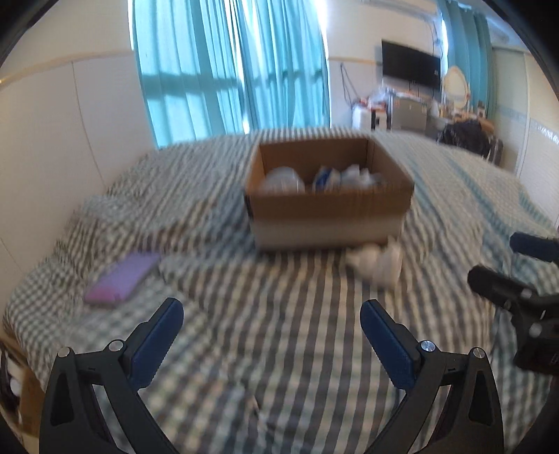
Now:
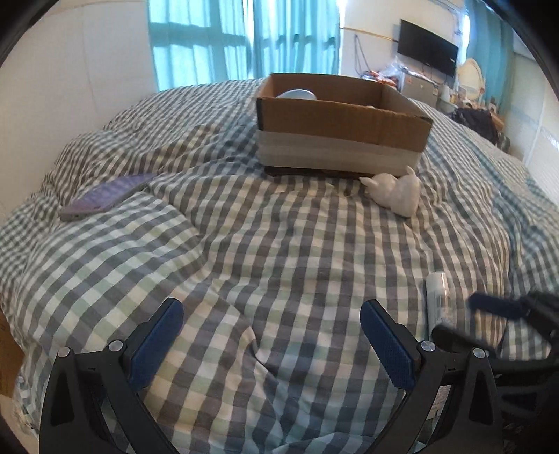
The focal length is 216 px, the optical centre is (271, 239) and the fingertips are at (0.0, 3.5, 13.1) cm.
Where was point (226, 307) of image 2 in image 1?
[234, 384]
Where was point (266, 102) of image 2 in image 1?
[253, 199]
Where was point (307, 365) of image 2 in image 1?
[296, 422]
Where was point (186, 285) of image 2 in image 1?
[202, 369]
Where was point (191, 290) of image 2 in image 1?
[207, 375]
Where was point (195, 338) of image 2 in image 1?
[214, 410]
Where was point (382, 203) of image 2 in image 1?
[366, 275]
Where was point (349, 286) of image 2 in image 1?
[329, 363]
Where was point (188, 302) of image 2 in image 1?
[205, 384]
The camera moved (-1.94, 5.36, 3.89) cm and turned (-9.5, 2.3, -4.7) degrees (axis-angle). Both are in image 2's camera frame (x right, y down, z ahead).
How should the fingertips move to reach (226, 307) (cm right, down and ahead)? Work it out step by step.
Match in image 1: (234, 384)
Lens distortion: too large to triangulate
Estimated depth ≈ 14.1 cm
Right of the camera ≈ -3.1 cm
Down from the camera ≈ 4.7 cm
Offset = (right, down, depth) - fingertips = (-3.1, 4.7, 14.1) - (0.0, 3.5, 13.1) = (-3.1, 1.2, 1.0) cm
Between the fingers? maybe
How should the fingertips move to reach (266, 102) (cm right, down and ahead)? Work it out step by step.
Match in image 1: (253, 199)
Lens distortion: too large to triangulate
Estimated depth ≈ 19.1 cm
Right of the camera ≈ -0.5 cm
Down from the camera ≈ -14.2 cm
Offset = (right, down, depth) - fingertips = (-0.5, -14.2, 19.1) - (0.0, 3.5, 13.1) = (-0.5, -17.7, 6.0) cm
Between the fingers? no
